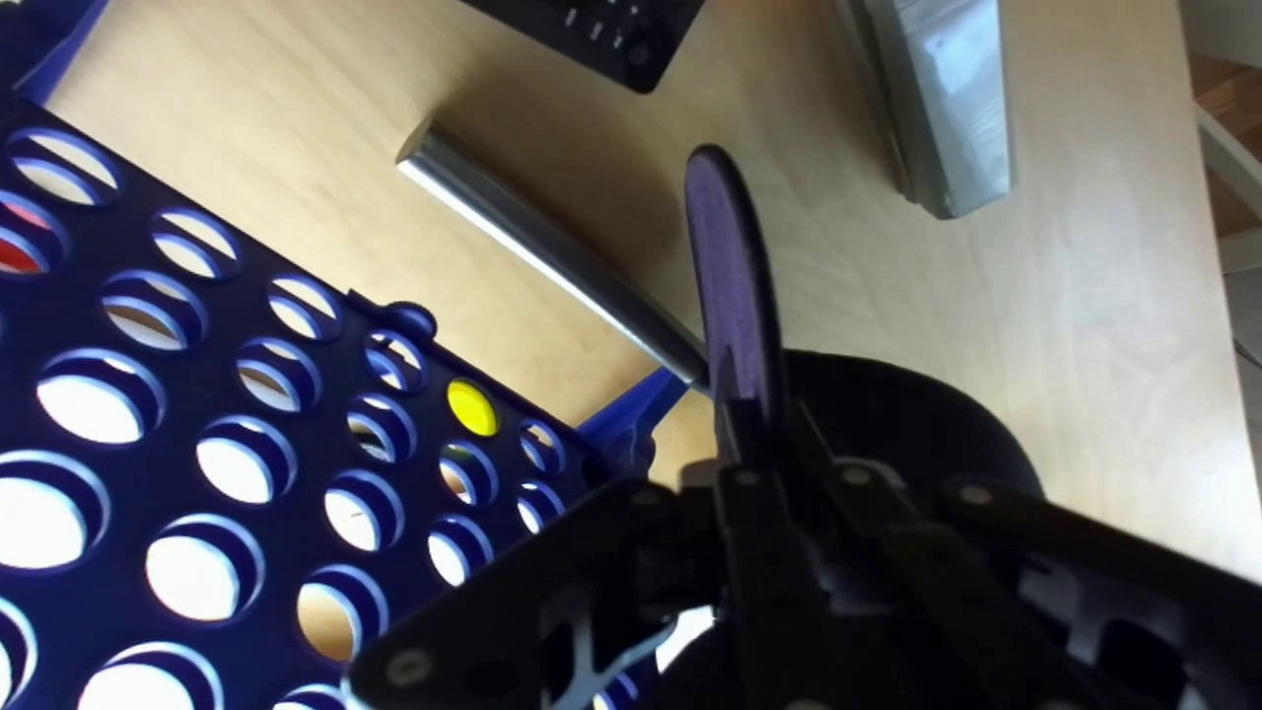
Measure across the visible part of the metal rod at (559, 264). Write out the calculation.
Real size ≈ 1.9 cm
Edges: (549, 278), (578, 241)
Apparent size = sqrt((578 - 549)^2 + (278 - 241)^2) = 47 px
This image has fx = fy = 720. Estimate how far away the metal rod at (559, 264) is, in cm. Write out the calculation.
Depth = focal length * real size / apparent size = 720 * 1.9 / 47 = 29.1 cm
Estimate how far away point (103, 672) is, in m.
0.141
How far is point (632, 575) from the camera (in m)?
0.115
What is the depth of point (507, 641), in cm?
8.9
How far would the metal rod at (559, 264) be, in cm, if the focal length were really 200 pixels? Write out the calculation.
Depth = focal length * real size / apparent size = 200 * 1.9 / 47 = 8.1 cm
